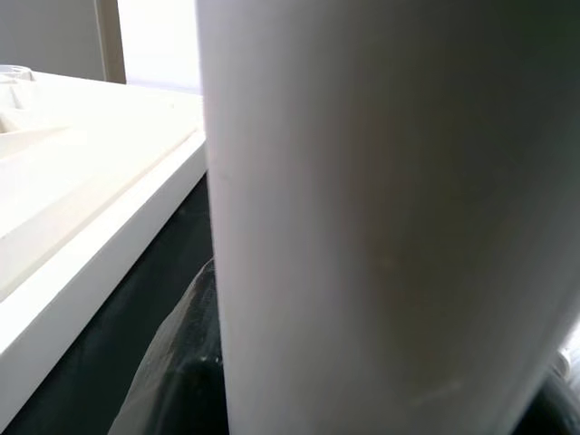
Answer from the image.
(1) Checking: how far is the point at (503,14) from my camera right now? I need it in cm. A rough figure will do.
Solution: 4 cm
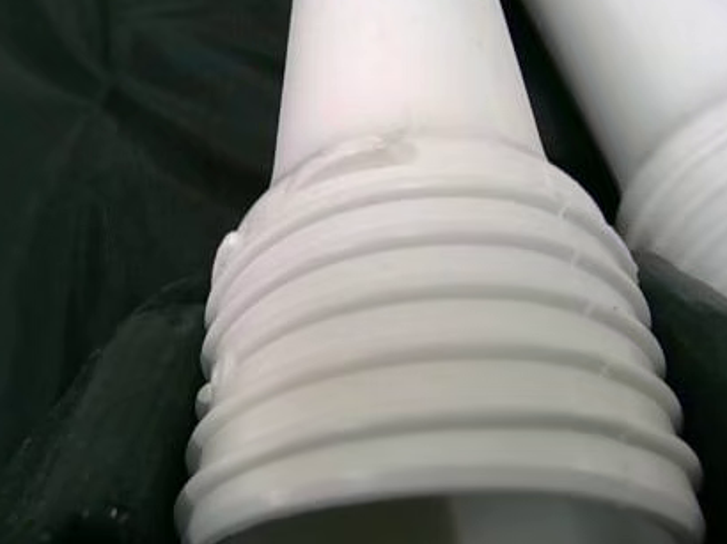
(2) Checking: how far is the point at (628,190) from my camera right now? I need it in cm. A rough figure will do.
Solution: 10 cm
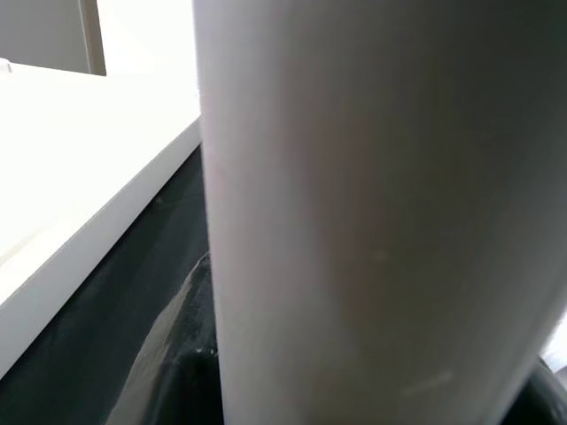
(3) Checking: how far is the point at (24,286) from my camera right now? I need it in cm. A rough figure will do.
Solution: 16 cm
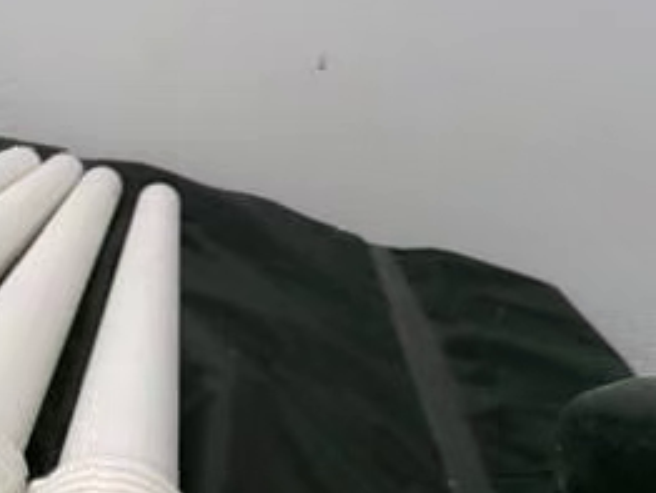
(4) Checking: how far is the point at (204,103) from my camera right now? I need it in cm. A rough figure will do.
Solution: 66 cm
